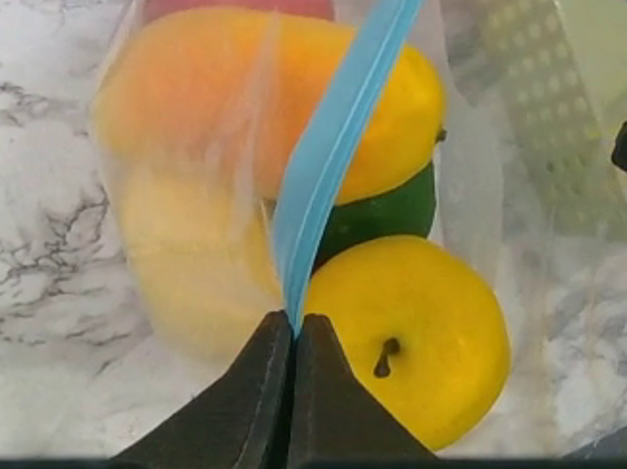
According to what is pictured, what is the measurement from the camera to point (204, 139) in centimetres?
24.6

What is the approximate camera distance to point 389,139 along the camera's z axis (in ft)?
0.754

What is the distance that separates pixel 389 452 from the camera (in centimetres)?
8.0

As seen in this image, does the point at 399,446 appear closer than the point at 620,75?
Yes

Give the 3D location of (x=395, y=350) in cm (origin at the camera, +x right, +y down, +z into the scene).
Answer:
(2.7, 3.8, 24.6)

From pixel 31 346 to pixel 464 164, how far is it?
0.255 metres

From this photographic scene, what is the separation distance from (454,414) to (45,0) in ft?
0.911

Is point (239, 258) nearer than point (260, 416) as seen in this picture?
No

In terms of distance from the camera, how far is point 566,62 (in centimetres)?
37.7

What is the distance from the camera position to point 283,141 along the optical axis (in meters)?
0.232

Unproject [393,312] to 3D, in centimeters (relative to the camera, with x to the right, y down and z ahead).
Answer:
(2.6, 2.6, 24.7)

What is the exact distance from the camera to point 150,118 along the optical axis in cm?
25.3

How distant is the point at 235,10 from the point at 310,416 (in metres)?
0.195

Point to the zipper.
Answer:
(360, 81)

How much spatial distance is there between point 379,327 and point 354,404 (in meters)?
0.152

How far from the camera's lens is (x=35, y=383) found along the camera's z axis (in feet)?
1.189

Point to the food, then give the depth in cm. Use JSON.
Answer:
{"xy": [410, 325], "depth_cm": 24.6}

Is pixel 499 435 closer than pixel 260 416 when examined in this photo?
No

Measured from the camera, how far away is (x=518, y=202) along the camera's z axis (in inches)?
17.84
